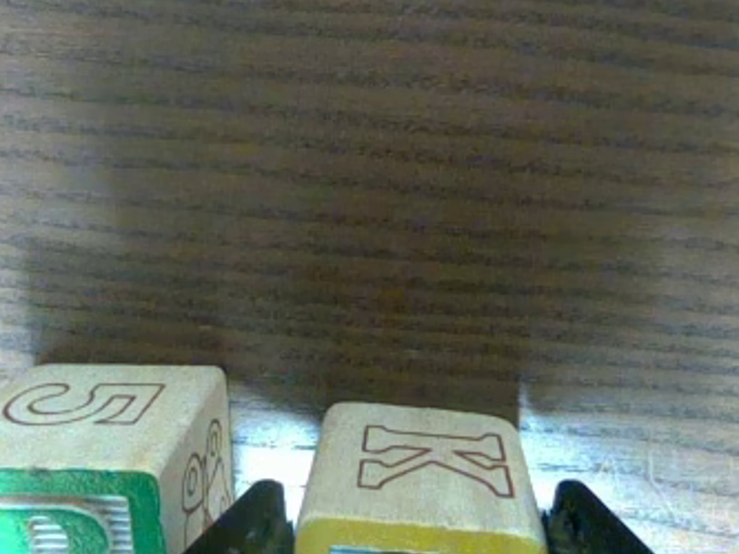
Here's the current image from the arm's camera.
1. What depth would a depth sensor at the camera report for point column 380, row 142? Answer in metres. A rough figure will do. Leave out the unit.
0.10
2. I want to know how far point column 149, row 335 is from the camera. Answer in metres. A rough figure will do. Leave out the unit.
0.11
3. Range to point column 700, row 388? Answer in metres. A rough figure will do. Leave out the unit.
0.11
4. Depth of point column 553, row 16 from the viewer? Answer in metres. A rough figure will do. Leave out the unit.
0.09
5. What's the range from the camera to point column 713, row 513? Answer in metres. A rough figure will do. Leave out the unit.
0.11
